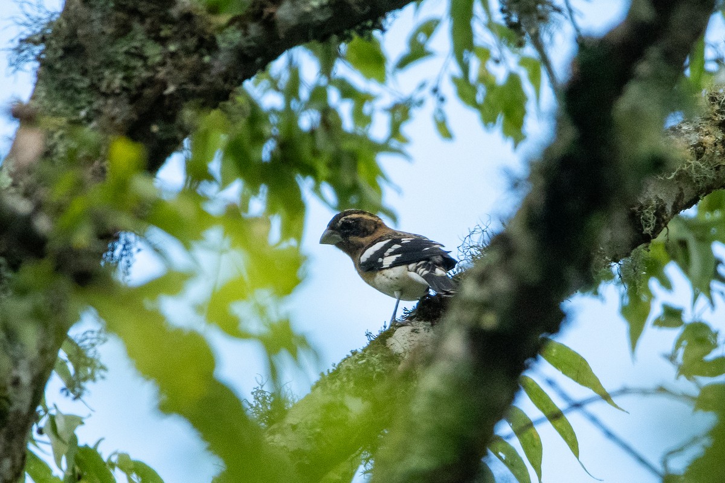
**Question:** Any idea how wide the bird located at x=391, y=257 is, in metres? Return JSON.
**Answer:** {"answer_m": 0.07}

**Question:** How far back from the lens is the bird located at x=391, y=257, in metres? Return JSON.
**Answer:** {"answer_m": 1.24}

